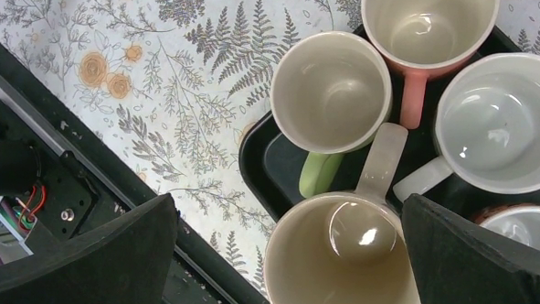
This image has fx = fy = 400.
In the image, the sideways direction toward the white mug at column 513, row 108 for the gripper is right.
The way the handle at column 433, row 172 must go, vertically in the frame, to land at the beige mug at column 336, row 268 is down.
Along the image's vertical axis, the white mug at column 513, row 108 is displaced from the handle in this direction: up.
Left/right direction to push the handle to the beige mug at column 336, row 268: left.
If the white mug at column 513, row 108 were picked up and set down at the green-handled mug at column 331, row 84, it would have traveled across the image to the left.
The vertical direction in the picture that takes the green-handled mug at column 331, row 84 to the handle is down.
